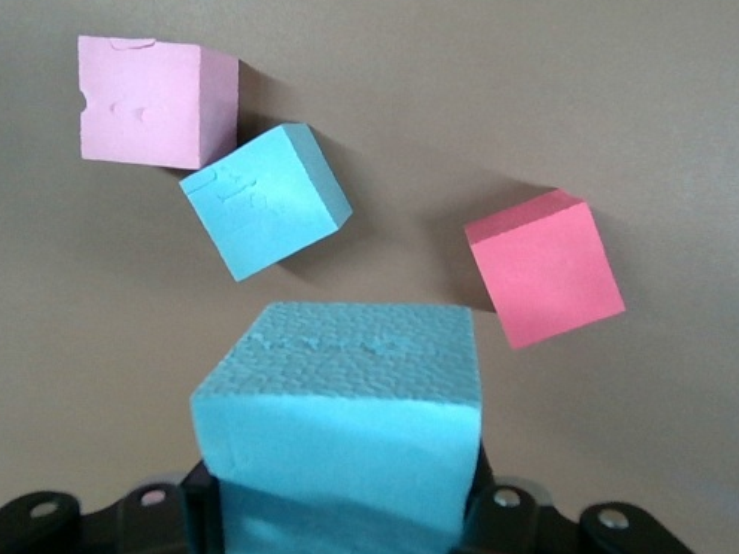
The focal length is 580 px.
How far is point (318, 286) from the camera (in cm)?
35.7
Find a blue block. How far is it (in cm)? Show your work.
Location: (271, 198)
Endpoints: (240, 147), (295, 253)
Span in pixels = √((295 - 240)² + (253 - 147)²) = 119 px
Physical span ≈ 5.9 cm
Depth = focal length × physical span / span in pixels = 580 × 5.9 / 119 = 28.8 cm
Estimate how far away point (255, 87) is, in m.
0.334
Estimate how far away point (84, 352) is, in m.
0.380
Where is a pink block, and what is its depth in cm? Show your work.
Location: (163, 99)
Endpoints: (87, 100), (237, 107)
Span in pixels = √((237 - 87)² + (107 - 100)²) = 150 px
Physical span ≈ 7.7 cm
Depth = focal length × physical span / span in pixels = 580 × 7.7 / 150 = 29.8 cm
